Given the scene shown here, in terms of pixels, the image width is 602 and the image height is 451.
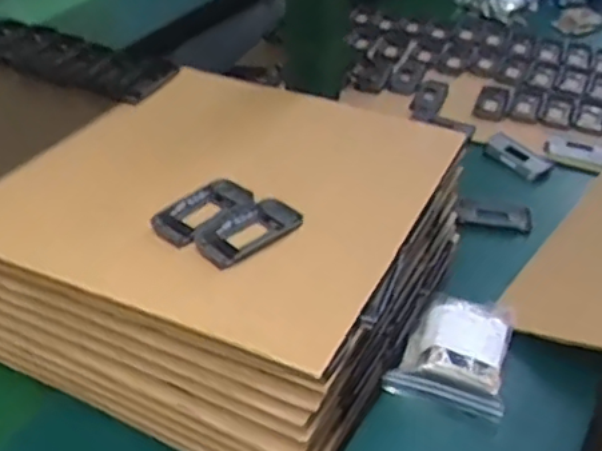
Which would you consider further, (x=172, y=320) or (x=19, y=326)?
(x=19, y=326)

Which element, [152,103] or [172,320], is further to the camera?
[152,103]

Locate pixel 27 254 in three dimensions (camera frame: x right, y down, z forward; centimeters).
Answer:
(-18.6, 2.0, 52.0)

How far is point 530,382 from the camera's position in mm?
598

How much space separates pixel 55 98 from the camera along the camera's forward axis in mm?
692

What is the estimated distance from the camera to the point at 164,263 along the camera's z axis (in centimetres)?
51.6

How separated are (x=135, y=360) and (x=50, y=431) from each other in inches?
3.98

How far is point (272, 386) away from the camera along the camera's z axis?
0.46 meters

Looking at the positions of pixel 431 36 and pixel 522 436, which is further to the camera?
pixel 431 36

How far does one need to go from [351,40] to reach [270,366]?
68.1 cm

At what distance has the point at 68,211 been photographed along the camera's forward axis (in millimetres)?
561

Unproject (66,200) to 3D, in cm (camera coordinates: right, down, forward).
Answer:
(-17.5, -1.8, 56.7)

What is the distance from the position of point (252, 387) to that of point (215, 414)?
0.04 metres

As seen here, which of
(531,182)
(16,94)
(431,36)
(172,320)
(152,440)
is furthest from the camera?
(431,36)

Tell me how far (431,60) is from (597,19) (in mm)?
260

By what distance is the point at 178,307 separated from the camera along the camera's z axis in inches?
18.86

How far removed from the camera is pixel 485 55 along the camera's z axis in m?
1.00

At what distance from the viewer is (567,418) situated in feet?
1.91

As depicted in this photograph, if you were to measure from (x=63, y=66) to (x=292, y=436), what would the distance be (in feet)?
1.43

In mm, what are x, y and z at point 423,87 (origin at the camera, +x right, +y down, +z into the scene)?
(148, -167, 914)

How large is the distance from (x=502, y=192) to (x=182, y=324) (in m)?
0.41

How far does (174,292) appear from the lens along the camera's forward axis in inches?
19.36

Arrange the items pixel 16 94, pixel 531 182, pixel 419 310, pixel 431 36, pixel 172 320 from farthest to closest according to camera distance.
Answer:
pixel 431 36
pixel 531 182
pixel 16 94
pixel 419 310
pixel 172 320
